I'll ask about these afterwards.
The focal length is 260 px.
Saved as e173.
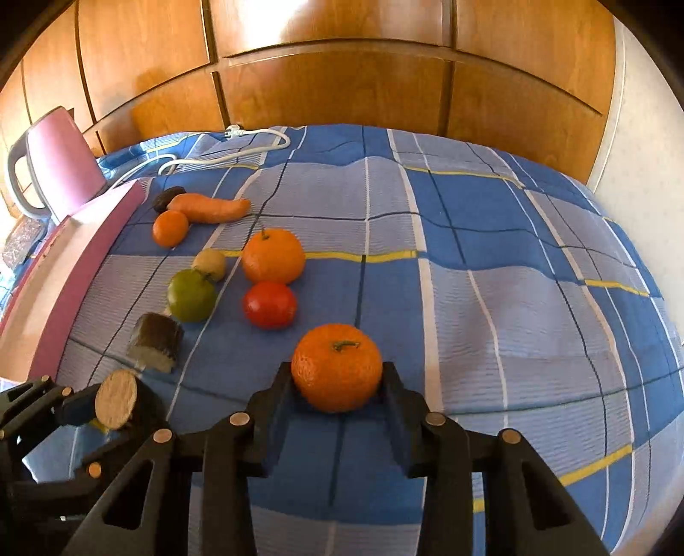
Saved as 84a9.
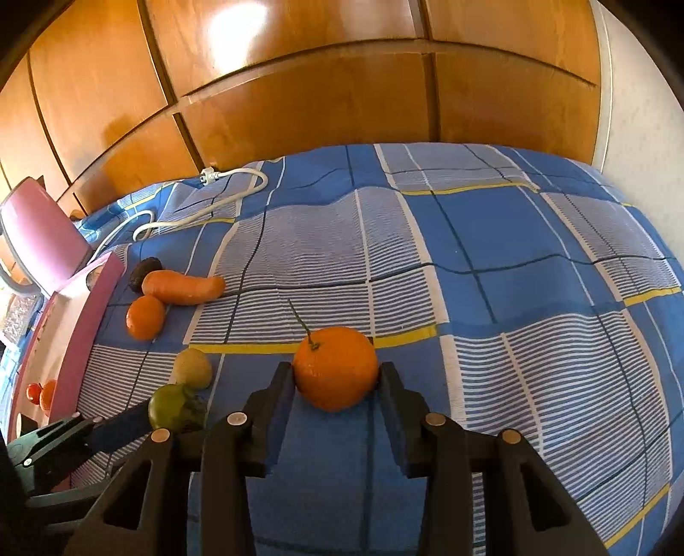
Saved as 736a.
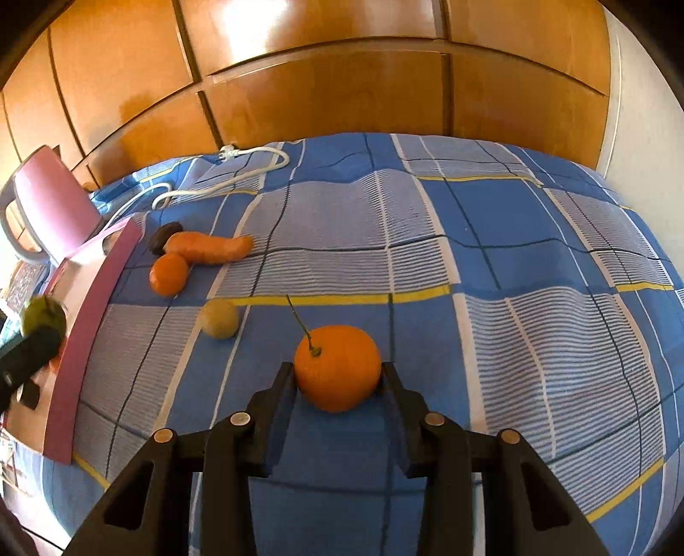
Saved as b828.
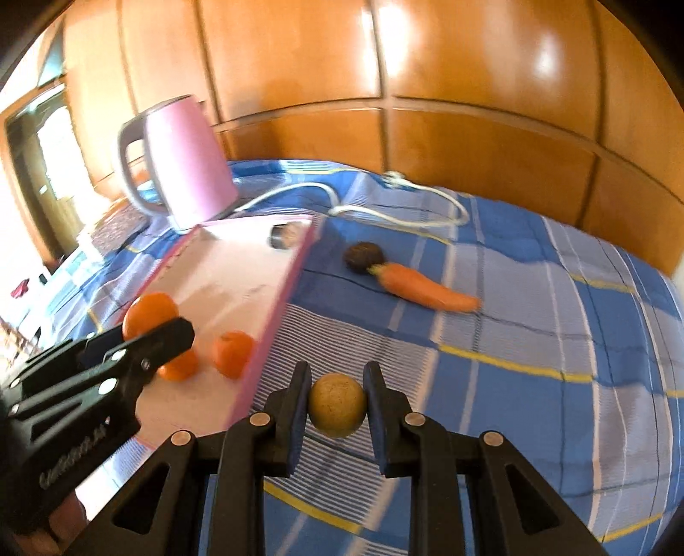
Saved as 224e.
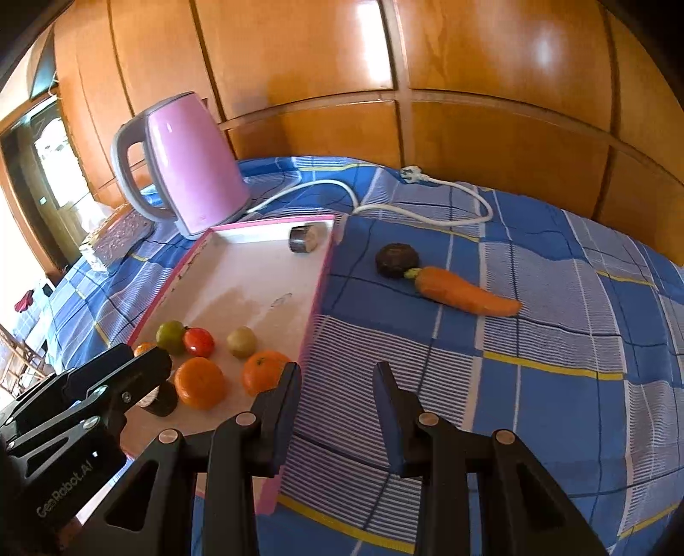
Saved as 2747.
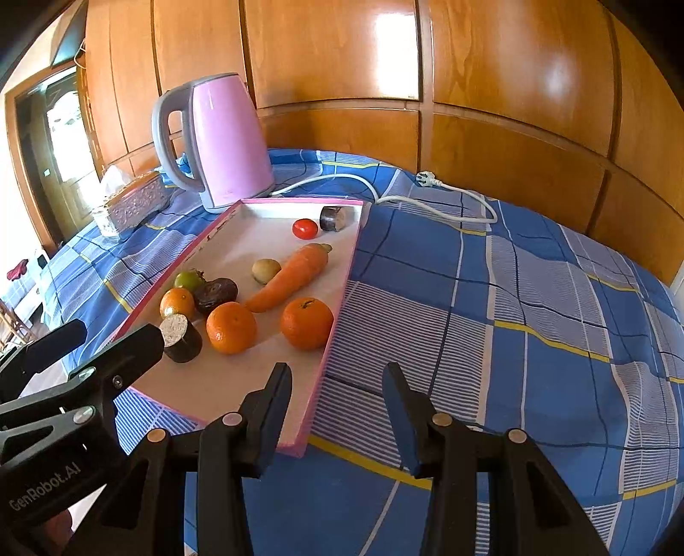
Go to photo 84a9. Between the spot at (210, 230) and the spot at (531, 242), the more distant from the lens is the spot at (210, 230).
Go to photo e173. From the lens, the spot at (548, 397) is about 0.10m away.
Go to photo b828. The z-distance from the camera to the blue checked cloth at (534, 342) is 0.19m.
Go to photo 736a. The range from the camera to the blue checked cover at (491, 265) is 0.16m.
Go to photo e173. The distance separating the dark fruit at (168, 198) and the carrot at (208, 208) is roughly 0.08m.
